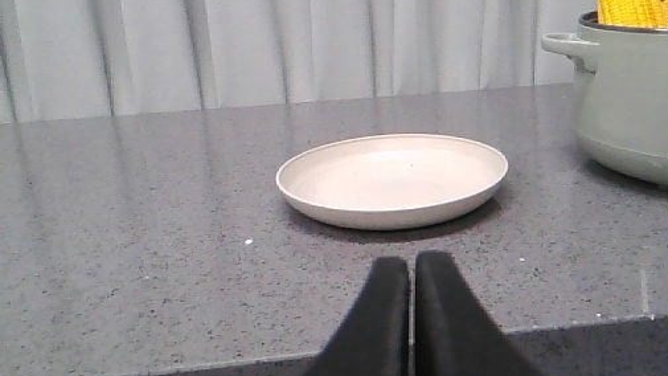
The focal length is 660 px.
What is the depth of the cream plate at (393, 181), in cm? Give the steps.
True size ≈ 18.5 cm
Edge pixels: (281, 189), (504, 174)
Size in pixels = sqrt((504 - 281)^2 + (189 - 174)^2) = 224 px
Depth = focal length * true size / size in pixels = 660 * 18.5 / 224 = 54.5 cm
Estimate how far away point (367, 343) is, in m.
0.087
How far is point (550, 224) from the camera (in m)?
0.498
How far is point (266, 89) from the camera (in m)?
0.957
